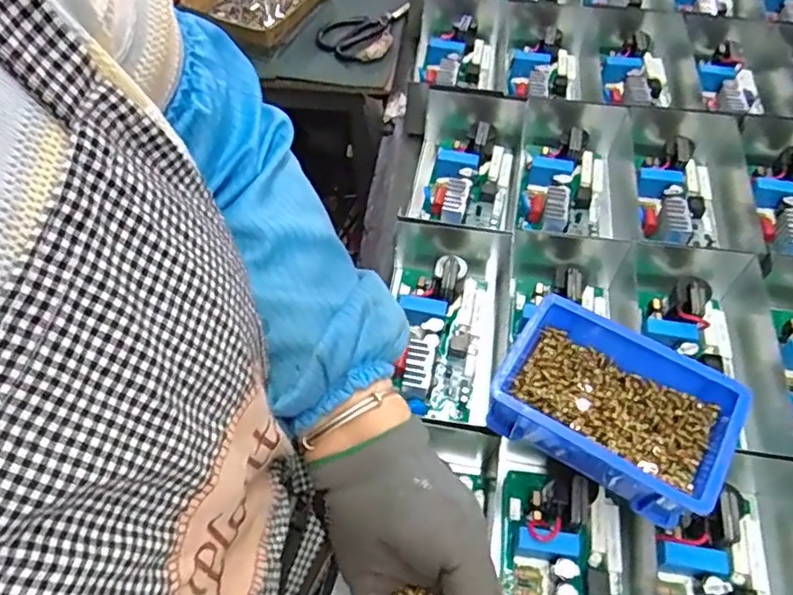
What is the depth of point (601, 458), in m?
0.383
